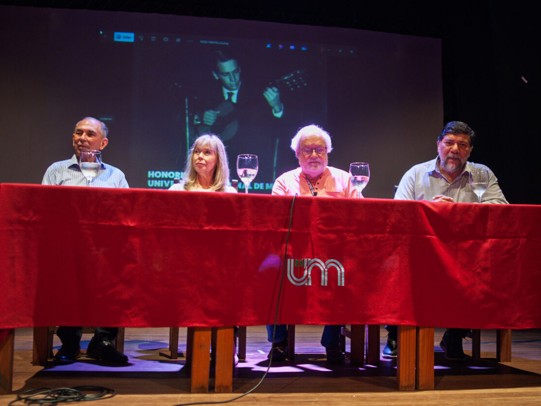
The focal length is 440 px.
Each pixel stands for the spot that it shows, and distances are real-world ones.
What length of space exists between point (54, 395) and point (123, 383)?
27 cm

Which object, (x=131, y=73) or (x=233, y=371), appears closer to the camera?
(x=233, y=371)

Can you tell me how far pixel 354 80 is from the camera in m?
4.90

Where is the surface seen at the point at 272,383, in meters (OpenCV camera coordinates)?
(0.01, 0.73, 1.78)

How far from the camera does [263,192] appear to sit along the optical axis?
472 centimetres

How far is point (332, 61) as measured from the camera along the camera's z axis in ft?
15.9

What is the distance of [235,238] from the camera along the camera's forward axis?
162 centimetres

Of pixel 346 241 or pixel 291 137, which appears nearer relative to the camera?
pixel 346 241

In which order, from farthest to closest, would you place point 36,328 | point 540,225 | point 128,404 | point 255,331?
point 255,331 > point 36,328 > point 540,225 > point 128,404

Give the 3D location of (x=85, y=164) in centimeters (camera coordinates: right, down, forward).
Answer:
(-70, -14, 168)

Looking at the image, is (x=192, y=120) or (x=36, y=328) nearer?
(x=36, y=328)

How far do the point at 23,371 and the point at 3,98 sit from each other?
3465mm

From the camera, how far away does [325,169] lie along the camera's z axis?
2.68 m

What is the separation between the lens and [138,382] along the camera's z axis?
1765 millimetres

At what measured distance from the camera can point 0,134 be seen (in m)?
4.38

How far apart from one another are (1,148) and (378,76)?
4.00m

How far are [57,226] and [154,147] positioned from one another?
305 cm

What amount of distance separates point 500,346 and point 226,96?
338 centimetres

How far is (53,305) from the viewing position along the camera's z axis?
5.02 feet

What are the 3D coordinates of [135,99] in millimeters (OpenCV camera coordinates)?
(-1374, -1053, 4523)

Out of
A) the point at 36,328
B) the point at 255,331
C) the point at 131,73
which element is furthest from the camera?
the point at 131,73

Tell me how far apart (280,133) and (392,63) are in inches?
61.8

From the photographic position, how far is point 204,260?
1.61m
